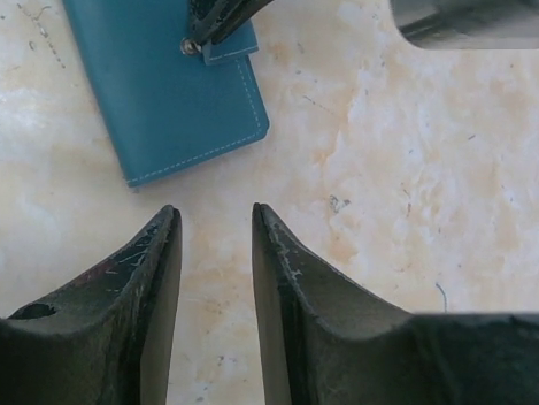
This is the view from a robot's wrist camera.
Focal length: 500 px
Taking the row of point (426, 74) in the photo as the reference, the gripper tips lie below it.
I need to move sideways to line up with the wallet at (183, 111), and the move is 17 millimetres to the left.
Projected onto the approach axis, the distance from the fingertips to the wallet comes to 80 millimetres.
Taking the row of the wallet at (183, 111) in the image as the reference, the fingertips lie below it.
